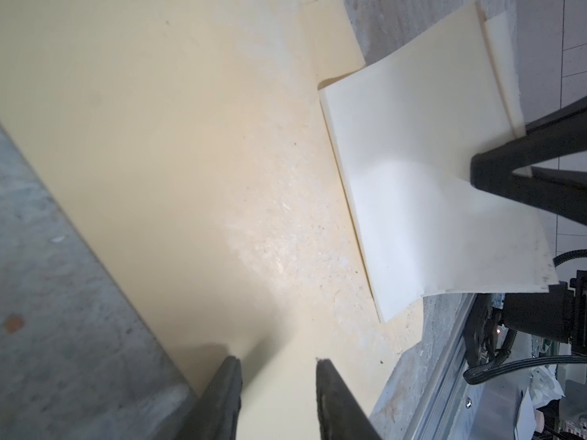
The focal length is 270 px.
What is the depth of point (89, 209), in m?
0.068
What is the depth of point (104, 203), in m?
0.070
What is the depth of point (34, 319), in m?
0.062
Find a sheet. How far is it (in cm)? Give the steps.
Location: (415, 113)
Edge pixels: (409, 42), (459, 291)
Size in pixels = √((459 - 409)² + (291 - 42)²) = 254 px
Real size ≈ 13.0 cm
Distance from the camera = focal length × real size / size in pixels = 270 × 13.0 / 254 = 13.8 cm
